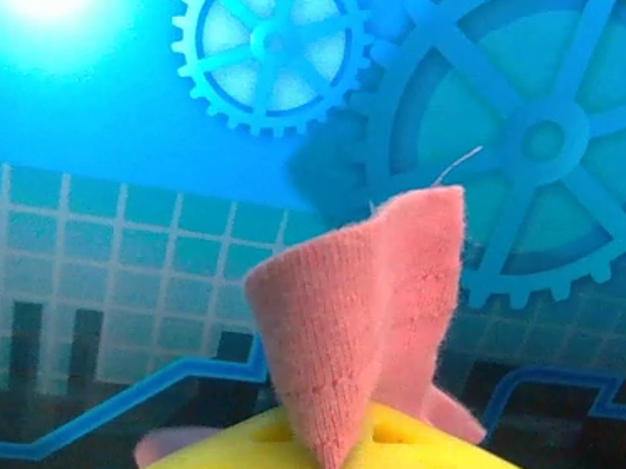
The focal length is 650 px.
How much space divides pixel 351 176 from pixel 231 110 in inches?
3.77

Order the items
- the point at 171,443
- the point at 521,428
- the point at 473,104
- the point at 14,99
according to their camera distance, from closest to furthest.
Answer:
the point at 14,99
the point at 473,104
the point at 171,443
the point at 521,428

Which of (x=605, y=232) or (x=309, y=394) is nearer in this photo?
(x=309, y=394)

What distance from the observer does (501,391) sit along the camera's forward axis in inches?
22.58

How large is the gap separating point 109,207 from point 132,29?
123 millimetres

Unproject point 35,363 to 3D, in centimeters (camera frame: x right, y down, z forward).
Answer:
(-20.9, 9.7, 49.7)

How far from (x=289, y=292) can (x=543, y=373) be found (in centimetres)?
55.0

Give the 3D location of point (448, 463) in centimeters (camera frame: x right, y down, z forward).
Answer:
(1.5, 2.5, 7.3)

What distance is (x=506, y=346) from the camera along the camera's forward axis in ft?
1.802

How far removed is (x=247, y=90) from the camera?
0.417 m

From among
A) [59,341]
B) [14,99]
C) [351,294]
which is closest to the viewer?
[351,294]

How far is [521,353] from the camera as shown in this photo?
555 millimetres

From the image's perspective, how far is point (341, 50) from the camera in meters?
0.412

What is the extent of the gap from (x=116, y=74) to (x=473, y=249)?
11.30 inches

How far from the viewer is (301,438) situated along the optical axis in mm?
77

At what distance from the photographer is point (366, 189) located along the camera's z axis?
1.518 feet

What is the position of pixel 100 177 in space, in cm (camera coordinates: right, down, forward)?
(-14.1, -3.8, 43.4)

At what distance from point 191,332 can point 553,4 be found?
34.8cm

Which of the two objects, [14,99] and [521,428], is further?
[521,428]

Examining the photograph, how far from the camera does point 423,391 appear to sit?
10.3 centimetres

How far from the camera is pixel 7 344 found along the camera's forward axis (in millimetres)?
487

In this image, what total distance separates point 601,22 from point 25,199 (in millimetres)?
402
